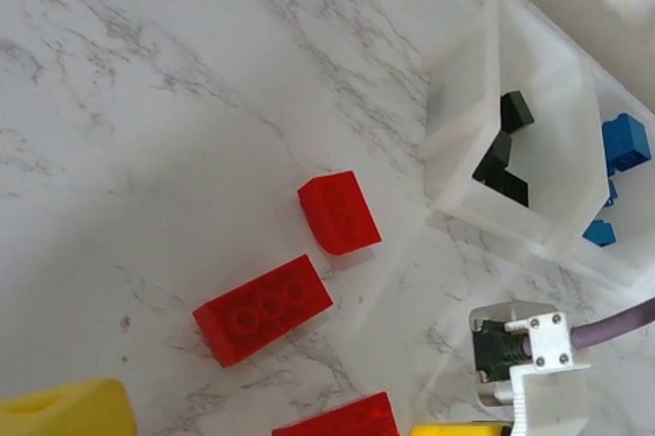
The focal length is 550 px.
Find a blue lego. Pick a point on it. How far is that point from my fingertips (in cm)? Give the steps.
Where the fingertips would meet: pixel (404, 410), depth ≈ 9.5 cm
Blue lego: pixel (626, 141), depth ≈ 49.2 cm
Ahead = object depth - fingertip depth = 49.2 - 9.5 = 39.7 cm
Right of the fingertips ≈ 20.5 cm
Down from the fingertips ≈ -11.9 cm
Straight-line distance = √(ahead² + right² + down²) = √(39.7² + 20.5² + (-11.9)²) = 46.2 cm
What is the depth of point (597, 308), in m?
0.506
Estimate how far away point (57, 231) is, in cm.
24.4
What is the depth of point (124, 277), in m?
0.255
